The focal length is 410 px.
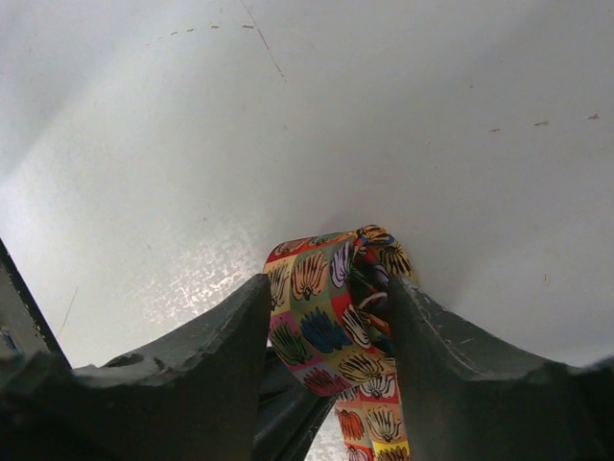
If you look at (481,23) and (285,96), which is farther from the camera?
(285,96)

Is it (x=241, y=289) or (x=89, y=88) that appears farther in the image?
(x=89, y=88)

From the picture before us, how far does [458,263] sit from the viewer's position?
0.541ft

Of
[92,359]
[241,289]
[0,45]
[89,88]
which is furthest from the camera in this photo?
[92,359]

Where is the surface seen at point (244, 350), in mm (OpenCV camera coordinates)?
(-15, 28, 99)

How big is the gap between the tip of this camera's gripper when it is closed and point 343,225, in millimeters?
44

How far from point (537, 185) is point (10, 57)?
33.0 centimetres

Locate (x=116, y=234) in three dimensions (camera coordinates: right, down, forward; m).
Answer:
(-0.125, 0.003, 0.277)

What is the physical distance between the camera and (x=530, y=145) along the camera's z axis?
0.461ft

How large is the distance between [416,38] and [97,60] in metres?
0.19

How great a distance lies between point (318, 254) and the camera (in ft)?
0.51

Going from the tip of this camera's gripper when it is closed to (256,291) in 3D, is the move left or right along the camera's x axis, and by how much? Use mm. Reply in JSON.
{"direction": "left", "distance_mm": 22}

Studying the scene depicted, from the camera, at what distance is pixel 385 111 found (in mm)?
164

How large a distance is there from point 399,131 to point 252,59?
7.7cm

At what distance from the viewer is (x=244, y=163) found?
0.680 ft

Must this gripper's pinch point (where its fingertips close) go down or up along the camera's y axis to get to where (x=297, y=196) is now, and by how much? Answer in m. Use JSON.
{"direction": "up", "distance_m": 0.034}

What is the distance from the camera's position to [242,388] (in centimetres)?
9.8

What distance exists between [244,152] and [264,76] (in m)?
0.04

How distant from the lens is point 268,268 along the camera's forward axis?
0.17 meters

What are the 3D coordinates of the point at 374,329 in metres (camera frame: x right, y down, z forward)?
(0.025, 0.036, 0.148)

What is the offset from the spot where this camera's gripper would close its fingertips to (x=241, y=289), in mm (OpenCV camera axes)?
(-27, 0, -22)

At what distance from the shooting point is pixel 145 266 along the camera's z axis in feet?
0.89

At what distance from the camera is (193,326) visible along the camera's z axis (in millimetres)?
98

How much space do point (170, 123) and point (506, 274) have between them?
0.18 metres

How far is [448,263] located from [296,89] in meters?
0.10

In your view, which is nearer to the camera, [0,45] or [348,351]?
[348,351]

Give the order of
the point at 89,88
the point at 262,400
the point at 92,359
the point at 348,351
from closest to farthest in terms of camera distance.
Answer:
1. the point at 348,351
2. the point at 262,400
3. the point at 89,88
4. the point at 92,359
